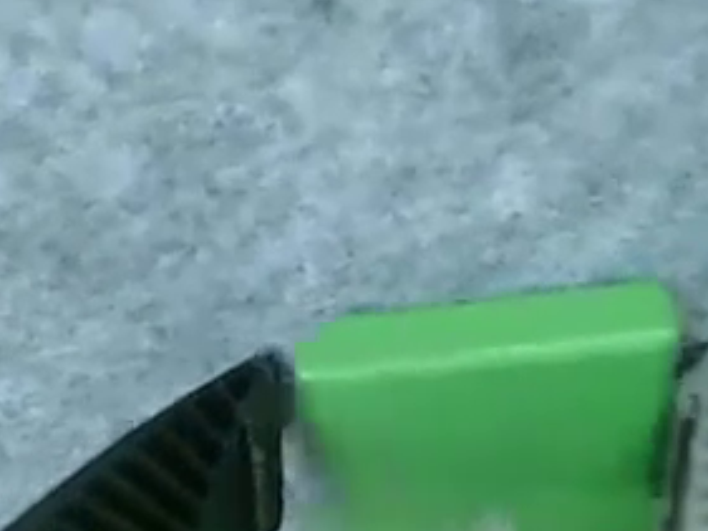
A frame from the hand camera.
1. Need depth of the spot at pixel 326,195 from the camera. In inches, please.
3.9 inches
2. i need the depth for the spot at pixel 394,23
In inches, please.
3.4 inches
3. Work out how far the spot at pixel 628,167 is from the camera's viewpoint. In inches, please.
3.8 inches
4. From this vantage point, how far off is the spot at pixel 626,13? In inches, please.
3.4 inches
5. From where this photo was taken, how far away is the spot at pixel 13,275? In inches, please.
4.2 inches
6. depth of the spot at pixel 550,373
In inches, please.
4.2 inches
